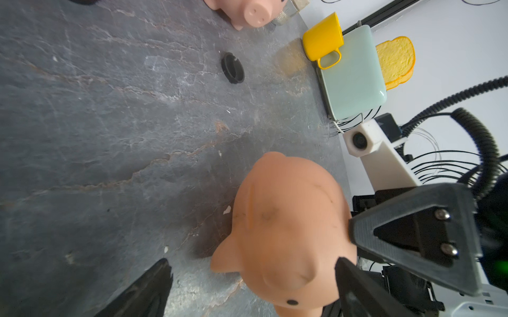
The forward distance from the fingertips along the gripper's axis to the peach piggy bank near [286, 242] is 0.013 m.
The lateral move that lines the hand up with the peach piggy bank near [286, 242] is 0.021 m to the right.
